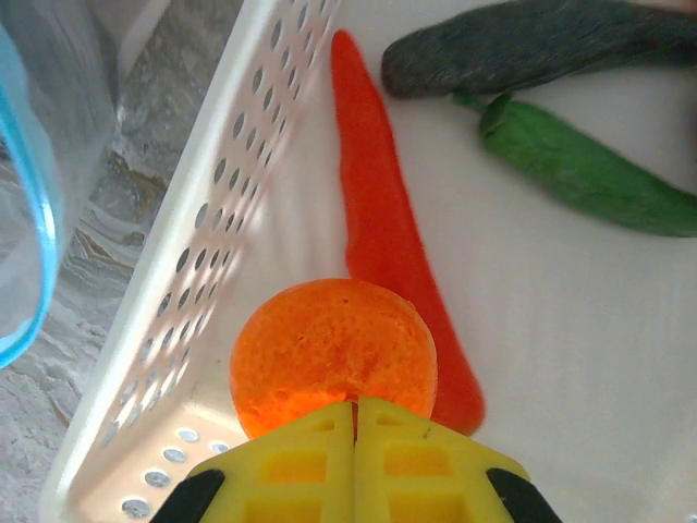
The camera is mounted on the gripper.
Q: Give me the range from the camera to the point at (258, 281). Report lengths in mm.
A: 195 mm.
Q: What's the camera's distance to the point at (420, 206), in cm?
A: 19.6 cm.
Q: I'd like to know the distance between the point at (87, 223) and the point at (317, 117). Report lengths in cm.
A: 11.6 cm.
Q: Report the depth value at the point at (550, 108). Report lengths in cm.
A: 19.5 cm.
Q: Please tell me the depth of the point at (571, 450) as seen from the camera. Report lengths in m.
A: 0.205 m.
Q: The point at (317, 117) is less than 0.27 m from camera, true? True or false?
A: True.
